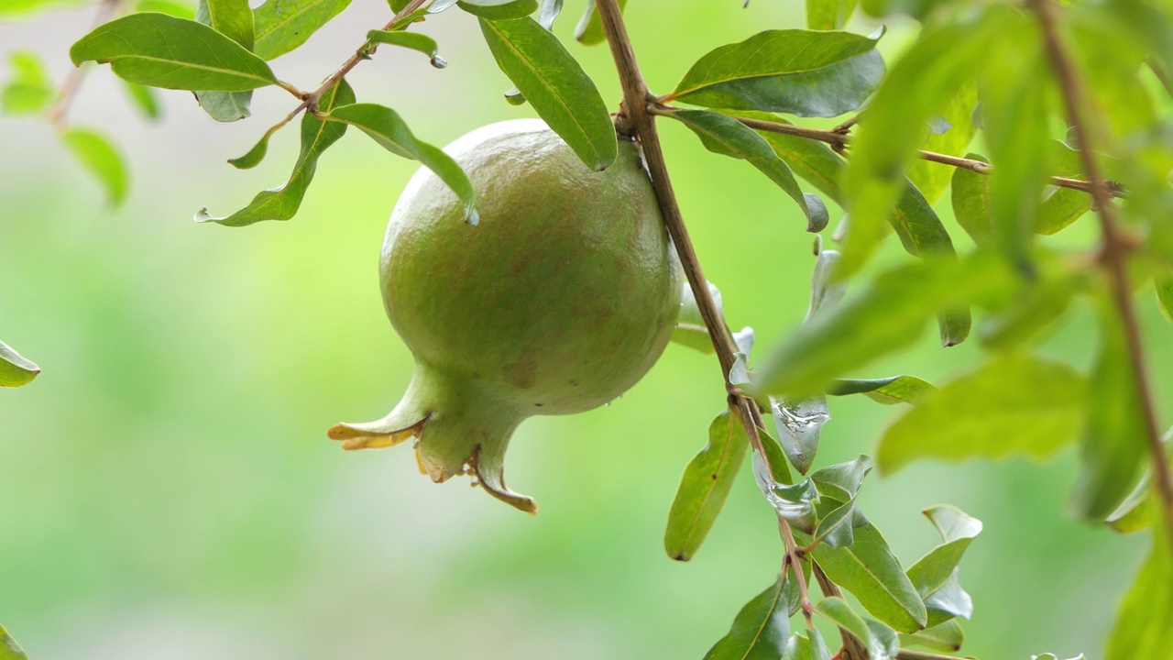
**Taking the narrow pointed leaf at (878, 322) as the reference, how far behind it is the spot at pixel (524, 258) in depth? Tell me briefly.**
13.6 cm more distance.

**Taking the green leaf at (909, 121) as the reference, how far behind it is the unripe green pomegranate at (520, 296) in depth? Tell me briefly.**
13.7 cm more distance.

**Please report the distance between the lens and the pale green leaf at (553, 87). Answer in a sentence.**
The camera is 36.0 cm from the pale green leaf at (553, 87).

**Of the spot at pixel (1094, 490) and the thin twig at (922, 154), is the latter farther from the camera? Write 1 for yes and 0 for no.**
1

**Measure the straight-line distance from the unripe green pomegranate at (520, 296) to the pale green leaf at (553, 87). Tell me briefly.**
roughly 5.1 cm

